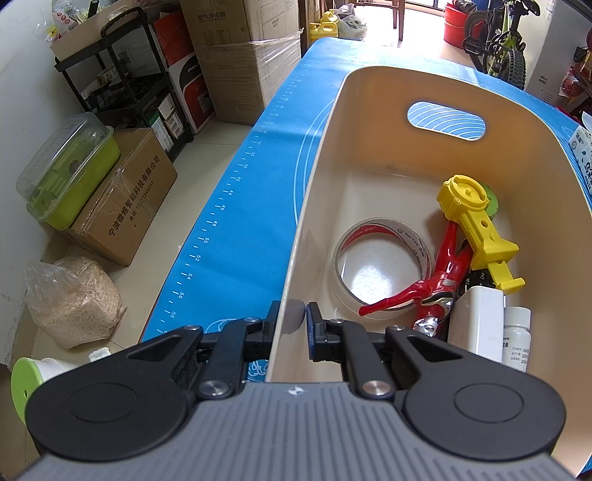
<question>What's the range from the camera to the tape roll at pixel x=383, y=259?</question>
<answer>about 23.1 cm</answer>
<question>Work out which of the green lidded container at pixel x=70, y=174 and the white bottle at pixel x=516, y=337 is closer to the camera.</question>
<answer>the white bottle</answer>
<question>What's the range from the camera to the white block at pixel x=477, y=322?</question>
<answer>about 13.8 cm</answer>
<question>Out of the cream plastic bin at pixel x=370, y=85 and the blue mat at pixel x=229, y=207, which one is the farther away?</question>
<answer>the blue mat</answer>
<question>What's the distance from my viewpoint to the yellow toy at pixel x=477, y=229?</question>
<answer>about 18.3 cm</answer>
<question>What's the distance from my viewpoint to the point at x=214, y=195?</question>
<answer>about 28.4 cm</answer>
<question>Is the distance from the camera to the point at x=151, y=258 greater than the distance to the point at x=95, y=282? Reply YES or NO.</question>
<answer>YES</answer>
